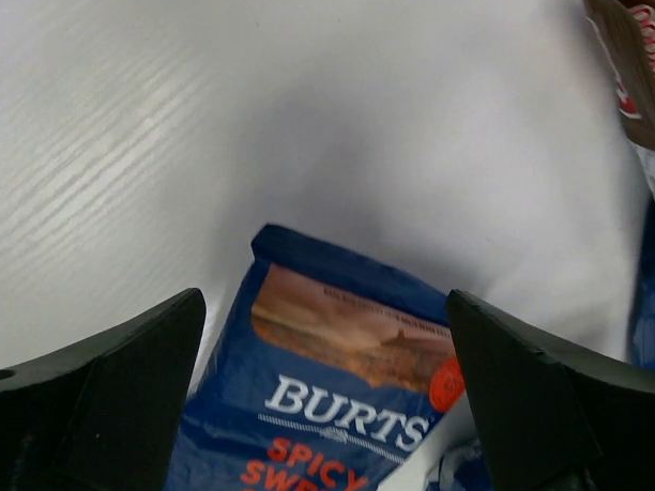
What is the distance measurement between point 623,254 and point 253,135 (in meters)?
0.220

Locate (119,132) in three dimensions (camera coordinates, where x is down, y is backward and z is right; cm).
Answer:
(-4.6, -16.8, -8.4)

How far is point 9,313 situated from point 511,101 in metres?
0.246

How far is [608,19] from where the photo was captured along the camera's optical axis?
6.47 inches

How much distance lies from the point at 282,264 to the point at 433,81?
0.109m

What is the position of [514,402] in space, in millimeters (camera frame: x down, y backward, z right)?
(37, -98, 44)

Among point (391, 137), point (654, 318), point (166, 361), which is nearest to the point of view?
point (166, 361)

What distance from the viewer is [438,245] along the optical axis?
0.212 meters

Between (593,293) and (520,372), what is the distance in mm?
186

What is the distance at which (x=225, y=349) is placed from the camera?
176mm

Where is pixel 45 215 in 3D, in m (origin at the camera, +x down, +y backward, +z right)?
(-0.012, -0.170, -0.115)

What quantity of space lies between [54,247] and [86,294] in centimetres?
2.4

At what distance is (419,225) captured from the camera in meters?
0.206

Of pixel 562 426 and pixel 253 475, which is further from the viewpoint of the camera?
pixel 253 475

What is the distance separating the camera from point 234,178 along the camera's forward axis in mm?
182

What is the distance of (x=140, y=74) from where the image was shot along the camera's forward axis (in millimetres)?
164

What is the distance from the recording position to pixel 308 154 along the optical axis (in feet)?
0.611

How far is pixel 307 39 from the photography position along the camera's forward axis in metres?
0.174

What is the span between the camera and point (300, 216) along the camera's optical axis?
19.3 cm

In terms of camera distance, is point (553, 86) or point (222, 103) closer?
point (222, 103)

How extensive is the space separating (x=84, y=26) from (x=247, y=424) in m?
0.176

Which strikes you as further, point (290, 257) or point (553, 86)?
point (553, 86)

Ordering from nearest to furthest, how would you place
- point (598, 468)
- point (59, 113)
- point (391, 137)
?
point (598, 468) → point (59, 113) → point (391, 137)
